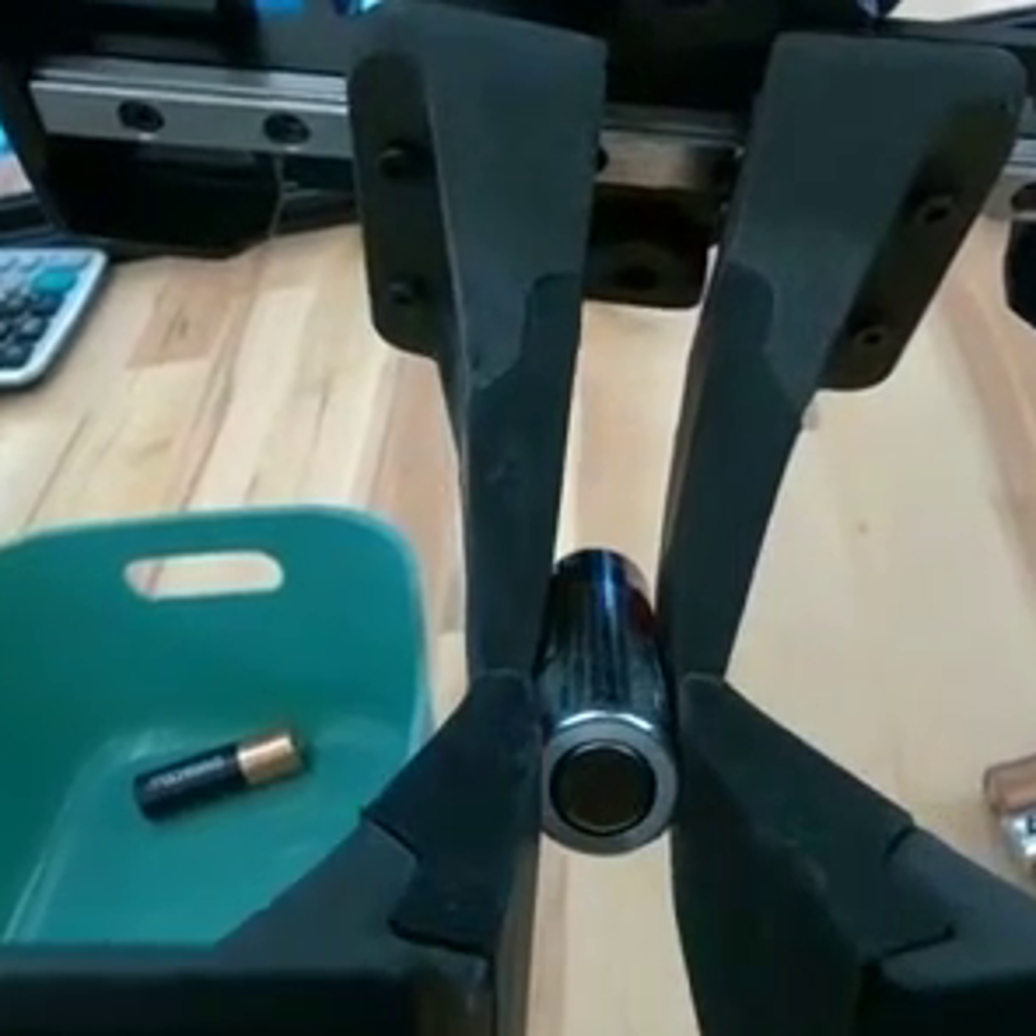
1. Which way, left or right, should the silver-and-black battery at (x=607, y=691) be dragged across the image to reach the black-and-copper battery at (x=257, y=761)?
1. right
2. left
2.
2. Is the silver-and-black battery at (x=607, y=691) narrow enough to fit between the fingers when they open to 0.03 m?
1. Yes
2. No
1.
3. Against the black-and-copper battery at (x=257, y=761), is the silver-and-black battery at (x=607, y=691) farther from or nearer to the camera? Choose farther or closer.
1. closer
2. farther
1.
